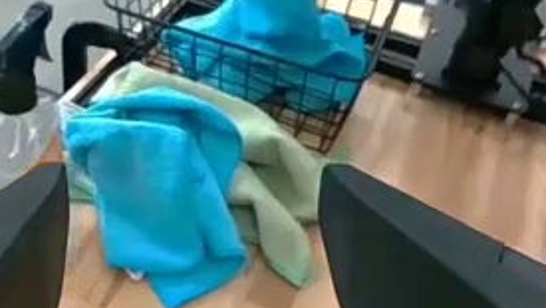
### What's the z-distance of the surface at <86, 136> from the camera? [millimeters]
Somewhere near 555 mm.

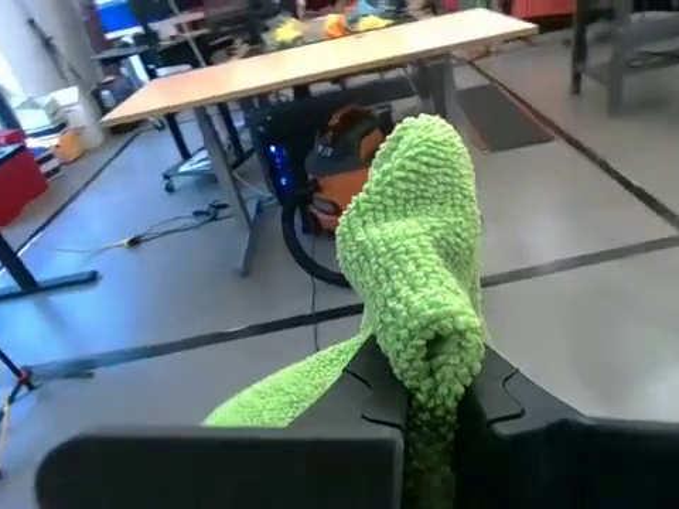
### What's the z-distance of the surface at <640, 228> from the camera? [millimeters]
Somewhere near 1956 mm.

